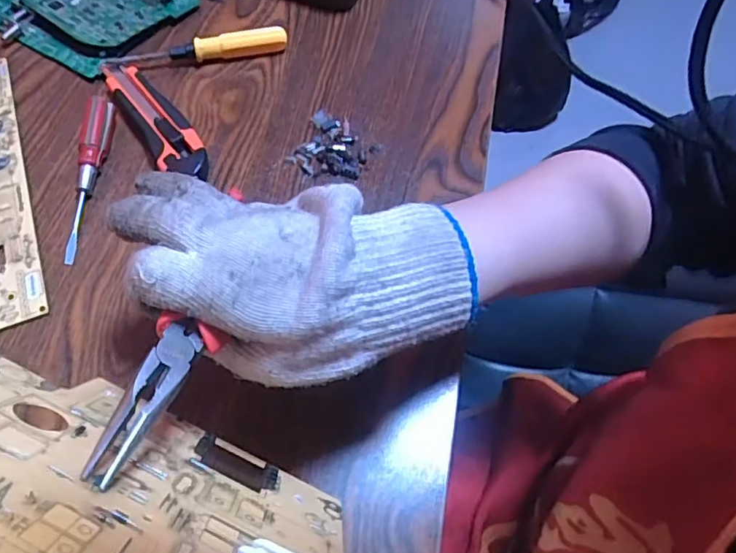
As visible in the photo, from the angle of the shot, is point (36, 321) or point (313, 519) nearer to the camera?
point (313, 519)

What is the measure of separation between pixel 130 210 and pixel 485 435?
0.40 metres

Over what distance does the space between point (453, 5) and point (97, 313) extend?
1.356 feet

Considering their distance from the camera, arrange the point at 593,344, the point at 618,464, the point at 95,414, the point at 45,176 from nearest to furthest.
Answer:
the point at 95,414 → the point at 618,464 → the point at 45,176 → the point at 593,344

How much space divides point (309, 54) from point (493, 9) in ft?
0.55

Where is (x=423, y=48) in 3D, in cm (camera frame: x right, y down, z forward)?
(4.5, -20.2, 49.2)

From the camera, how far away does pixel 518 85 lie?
1.22 metres

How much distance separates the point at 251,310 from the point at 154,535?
0.286 ft

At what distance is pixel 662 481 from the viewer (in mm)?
266

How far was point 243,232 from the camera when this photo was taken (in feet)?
0.75

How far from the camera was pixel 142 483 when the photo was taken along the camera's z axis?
20.6 cm

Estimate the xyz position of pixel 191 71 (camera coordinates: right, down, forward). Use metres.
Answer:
(-0.160, -0.185, 0.464)

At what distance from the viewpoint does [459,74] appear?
1.580 ft

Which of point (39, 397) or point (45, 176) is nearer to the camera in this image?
point (39, 397)

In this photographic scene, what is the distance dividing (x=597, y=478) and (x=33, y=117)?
47.0cm

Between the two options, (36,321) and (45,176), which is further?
(45,176)

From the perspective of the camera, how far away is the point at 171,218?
23.7 centimetres

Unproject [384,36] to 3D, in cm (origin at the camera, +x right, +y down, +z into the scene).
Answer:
(1.2, -21.8, 49.8)

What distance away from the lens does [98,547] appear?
6.27 inches

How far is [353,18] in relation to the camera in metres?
0.50

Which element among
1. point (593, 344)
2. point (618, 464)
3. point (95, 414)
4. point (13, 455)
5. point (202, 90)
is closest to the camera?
point (13, 455)

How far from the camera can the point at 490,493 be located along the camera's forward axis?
0.49 meters
